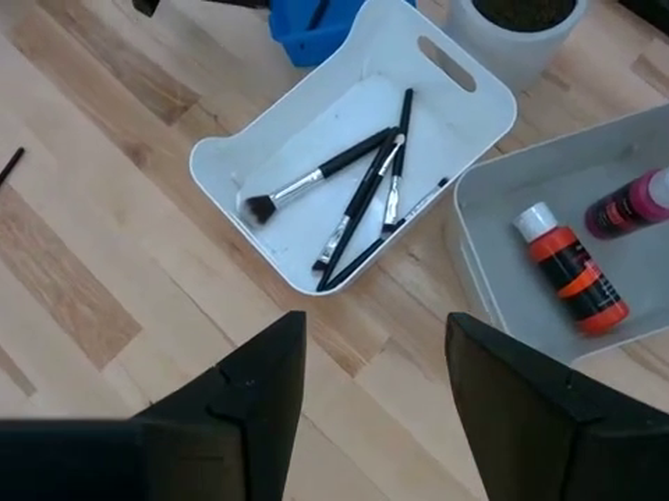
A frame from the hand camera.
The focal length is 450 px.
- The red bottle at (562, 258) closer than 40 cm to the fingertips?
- yes
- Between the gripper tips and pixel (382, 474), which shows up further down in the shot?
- pixel (382, 474)
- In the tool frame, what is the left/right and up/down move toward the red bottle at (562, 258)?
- right 15.2 cm, down 6.1 cm
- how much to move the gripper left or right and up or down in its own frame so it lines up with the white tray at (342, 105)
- left 0.5 cm, up 3.9 cm
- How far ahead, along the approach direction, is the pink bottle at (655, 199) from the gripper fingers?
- 17.7 cm
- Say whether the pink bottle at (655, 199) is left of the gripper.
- no
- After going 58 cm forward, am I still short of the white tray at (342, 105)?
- no
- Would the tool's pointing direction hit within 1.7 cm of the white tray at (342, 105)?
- no
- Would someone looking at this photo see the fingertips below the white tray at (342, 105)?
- yes
